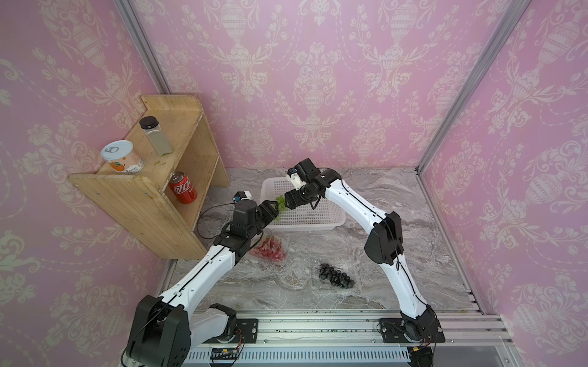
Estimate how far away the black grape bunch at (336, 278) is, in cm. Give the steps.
Opposite edges: (320, 269), (353, 286)
Physical size ≈ 12.7 cm
Apparent size = √((353 − 320)² + (286 − 269)²) = 37 px
Focal length ≈ 230 px
Depth = focal length × physical size ÷ apparent size = 230 × 12.7 ÷ 37 = 78.9 cm
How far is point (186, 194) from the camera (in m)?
0.779
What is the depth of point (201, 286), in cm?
47.3
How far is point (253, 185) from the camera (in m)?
1.169
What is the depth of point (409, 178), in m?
1.202
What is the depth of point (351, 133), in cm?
108.6
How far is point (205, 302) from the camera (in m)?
0.817
